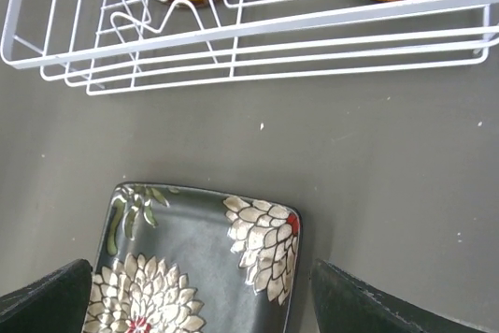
one word, left or right: which side of the rack @ (322,36) is the black square floral plate @ (185,326) on in the picture?
left
Does the gripper overshoot the rack @ (322,36) with its fingertips when it advances 160 millimetres in its pointing direction?
No
Which is it in the photo: is the rack @ (322,36) up or down from the black square floral plate @ (185,326)?
up
